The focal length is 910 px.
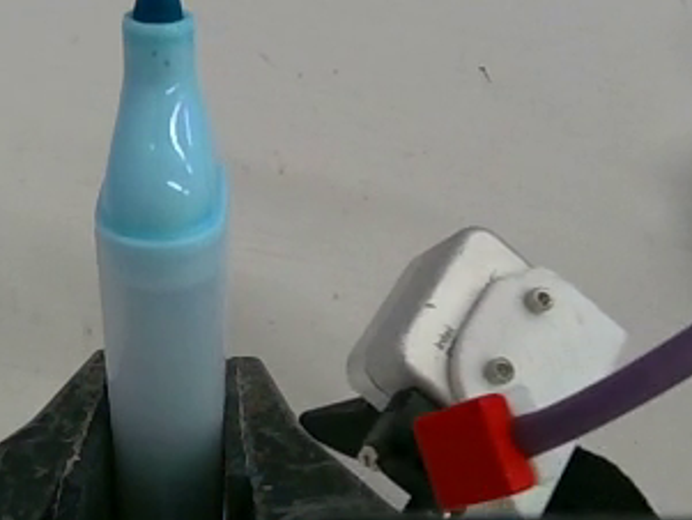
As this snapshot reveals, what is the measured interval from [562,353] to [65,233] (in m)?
0.229

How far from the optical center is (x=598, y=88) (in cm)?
52.8

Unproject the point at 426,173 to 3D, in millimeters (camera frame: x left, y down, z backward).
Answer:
(-38, -42, -453)

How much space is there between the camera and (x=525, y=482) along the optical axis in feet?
0.583

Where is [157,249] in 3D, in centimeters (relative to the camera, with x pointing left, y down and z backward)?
(2.1, -0.1, -9.8)

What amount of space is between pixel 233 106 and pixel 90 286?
0.373 feet

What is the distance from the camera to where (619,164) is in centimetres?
51.4

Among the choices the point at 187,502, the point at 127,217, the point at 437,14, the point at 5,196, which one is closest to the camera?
the point at 127,217

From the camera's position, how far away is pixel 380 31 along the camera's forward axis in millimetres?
474

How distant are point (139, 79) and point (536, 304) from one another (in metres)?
0.125

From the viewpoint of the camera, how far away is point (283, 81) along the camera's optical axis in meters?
0.436

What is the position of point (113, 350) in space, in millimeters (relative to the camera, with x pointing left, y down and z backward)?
(29, 11, -109)

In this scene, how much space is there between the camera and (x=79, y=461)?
0.321 ft

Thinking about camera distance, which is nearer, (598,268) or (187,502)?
(187,502)

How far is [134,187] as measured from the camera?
0.095 meters

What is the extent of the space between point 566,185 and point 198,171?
41.6 centimetres

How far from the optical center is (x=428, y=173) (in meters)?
0.454

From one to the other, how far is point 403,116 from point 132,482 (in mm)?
362

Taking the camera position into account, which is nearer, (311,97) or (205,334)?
(205,334)

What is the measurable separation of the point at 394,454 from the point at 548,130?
1.113ft

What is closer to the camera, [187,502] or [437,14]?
[187,502]

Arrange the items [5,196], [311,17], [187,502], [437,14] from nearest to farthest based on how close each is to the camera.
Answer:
[187,502] < [5,196] < [311,17] < [437,14]

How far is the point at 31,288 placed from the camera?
346mm
